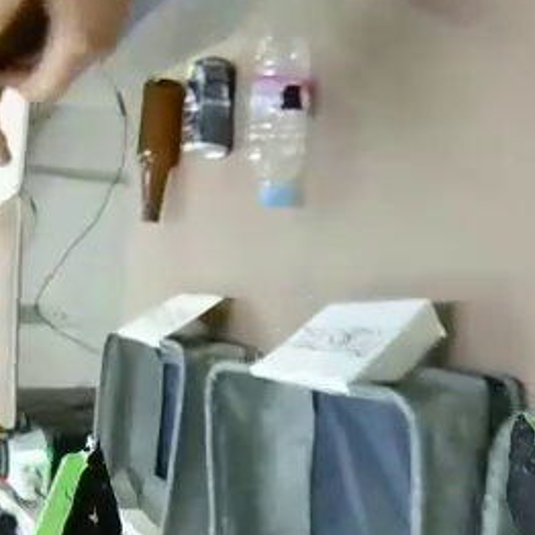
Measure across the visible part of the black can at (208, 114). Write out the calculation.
Real size: about 11.8 cm
Edges: (207, 158), (211, 58)
Apparent size = sqrt((211 - 207)^2 + (158 - 58)^2) = 100 px
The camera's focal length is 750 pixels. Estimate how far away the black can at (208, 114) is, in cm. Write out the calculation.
Depth = focal length * real size / apparent size = 750 * 11.8 / 100 = 88.5 cm
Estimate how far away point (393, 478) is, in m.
0.581
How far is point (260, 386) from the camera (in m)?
0.687
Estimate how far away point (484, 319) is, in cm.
52.3
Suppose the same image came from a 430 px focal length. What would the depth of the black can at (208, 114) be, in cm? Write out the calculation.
Depth = focal length * real size / apparent size = 430 * 11.8 / 100 = 50.7 cm
